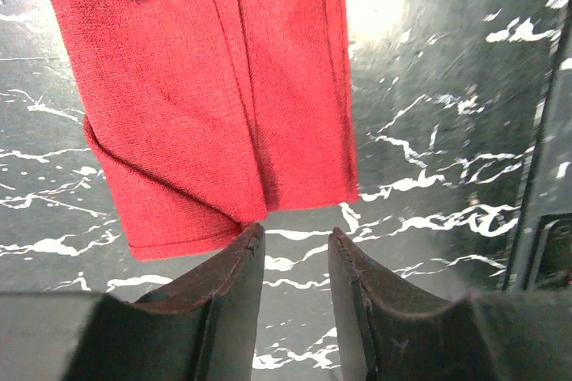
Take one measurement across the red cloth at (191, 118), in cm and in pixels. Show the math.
True size ≈ 16.0 cm
Edges: (84, 127), (351, 107)
Size in the image = √((351 − 84)² + (127 − 107)²) = 268 px
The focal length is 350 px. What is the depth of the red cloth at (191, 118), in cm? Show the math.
Distance from the camera = focal length × true size ÷ size in the image = 350 × 16.0 ÷ 268 = 20.9 cm
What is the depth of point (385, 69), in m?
0.216
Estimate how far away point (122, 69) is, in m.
0.196
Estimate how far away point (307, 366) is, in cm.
31.6
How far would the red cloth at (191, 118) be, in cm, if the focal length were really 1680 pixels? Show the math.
Distance from the camera = focal length × true size ÷ size in the image = 1680 × 16.0 ÷ 268 = 100.3 cm
